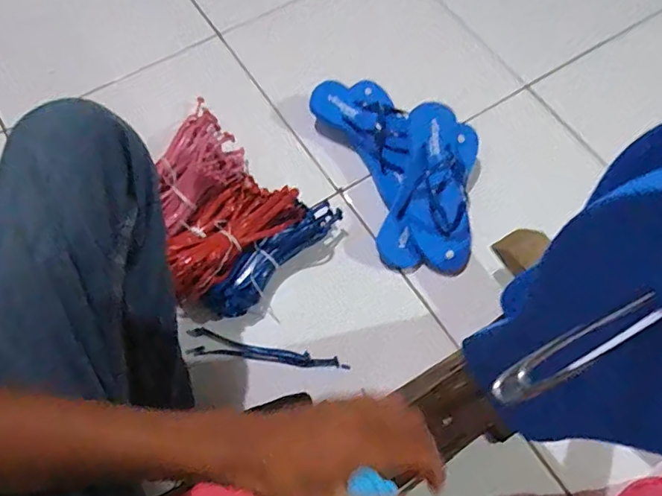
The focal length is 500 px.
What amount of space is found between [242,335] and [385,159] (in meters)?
0.343

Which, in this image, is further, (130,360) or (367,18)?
(367,18)

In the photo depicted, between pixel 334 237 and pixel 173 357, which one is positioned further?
pixel 334 237

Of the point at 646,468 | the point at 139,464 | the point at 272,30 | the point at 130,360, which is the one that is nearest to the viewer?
the point at 139,464

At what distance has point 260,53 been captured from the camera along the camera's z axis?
108.4 cm

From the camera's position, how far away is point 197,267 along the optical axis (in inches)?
25.25

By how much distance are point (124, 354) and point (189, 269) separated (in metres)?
0.223

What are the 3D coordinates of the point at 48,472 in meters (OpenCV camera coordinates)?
(-0.186, 0.148, 0.326)

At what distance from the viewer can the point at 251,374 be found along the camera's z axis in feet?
2.204

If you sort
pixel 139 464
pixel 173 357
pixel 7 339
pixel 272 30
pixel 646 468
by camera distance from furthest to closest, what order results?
pixel 272 30 → pixel 646 468 → pixel 173 357 → pixel 7 339 → pixel 139 464

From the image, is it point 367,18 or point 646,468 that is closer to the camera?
point 646,468

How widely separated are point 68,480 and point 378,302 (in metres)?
0.456

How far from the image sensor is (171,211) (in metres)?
0.698

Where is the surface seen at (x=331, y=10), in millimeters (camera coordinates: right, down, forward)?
(1, -509, 1060)

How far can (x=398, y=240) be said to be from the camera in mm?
721

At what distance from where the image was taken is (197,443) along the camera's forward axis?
341mm

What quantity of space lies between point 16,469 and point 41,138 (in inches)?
9.79

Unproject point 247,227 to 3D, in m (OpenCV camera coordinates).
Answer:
(-0.115, -0.028, 0.680)

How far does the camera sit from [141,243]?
0.443 meters

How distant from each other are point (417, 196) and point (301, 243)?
0.179m

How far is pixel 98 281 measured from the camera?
0.412 meters

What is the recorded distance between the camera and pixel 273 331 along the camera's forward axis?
68.4cm

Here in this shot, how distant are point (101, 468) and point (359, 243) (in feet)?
1.577
